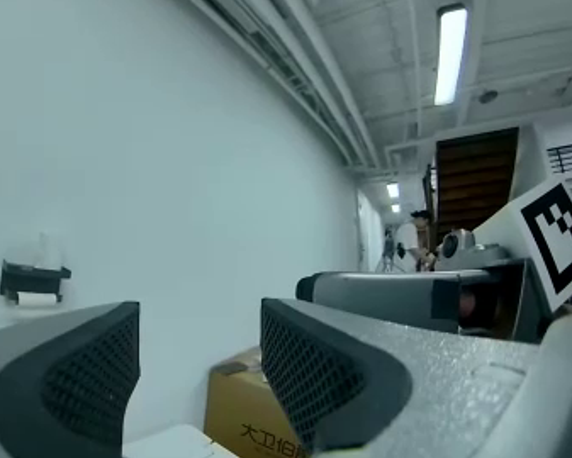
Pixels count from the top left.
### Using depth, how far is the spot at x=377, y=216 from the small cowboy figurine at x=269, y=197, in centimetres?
This image doesn't seem to have a small cowboy figurine in it.

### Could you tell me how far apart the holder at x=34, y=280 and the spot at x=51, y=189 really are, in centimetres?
28 centimeters

